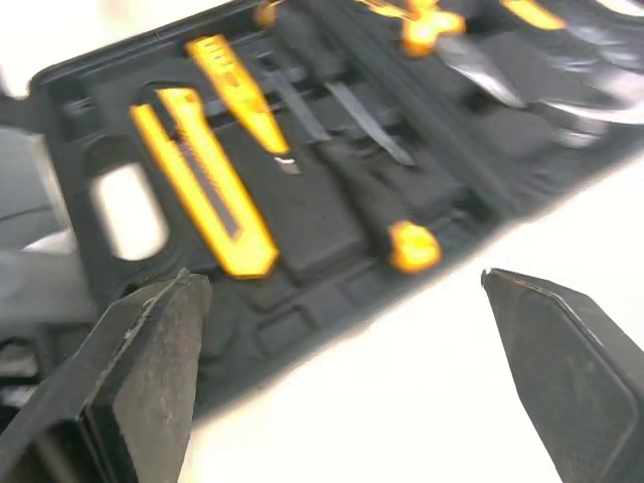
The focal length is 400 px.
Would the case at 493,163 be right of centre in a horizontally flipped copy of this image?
no
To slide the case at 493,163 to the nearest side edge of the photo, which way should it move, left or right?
right
